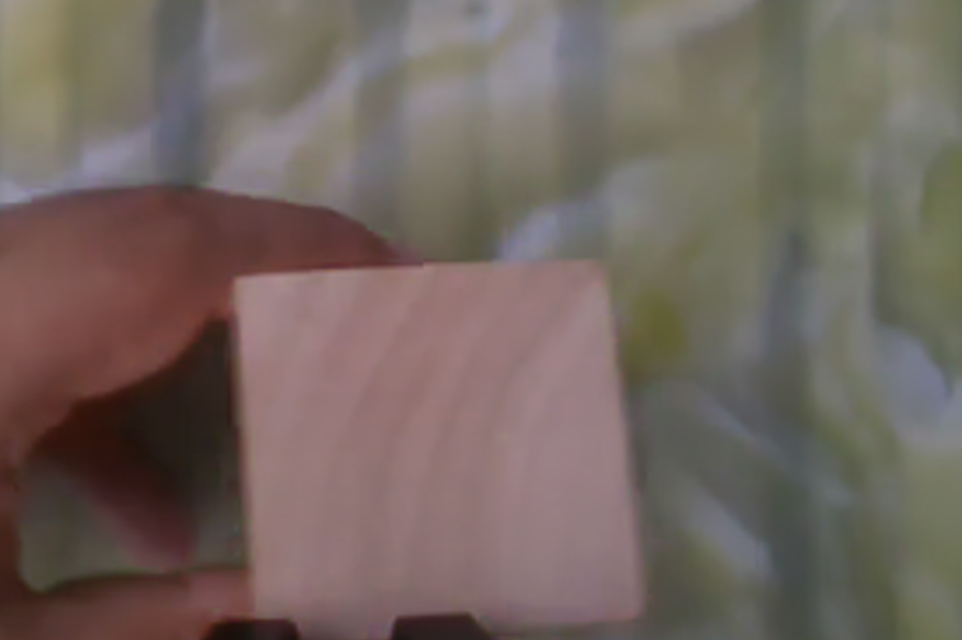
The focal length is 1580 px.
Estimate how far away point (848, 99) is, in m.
0.312
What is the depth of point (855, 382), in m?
0.307
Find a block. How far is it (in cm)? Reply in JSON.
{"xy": [425, 372], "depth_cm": 19.2}
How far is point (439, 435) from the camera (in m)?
0.190
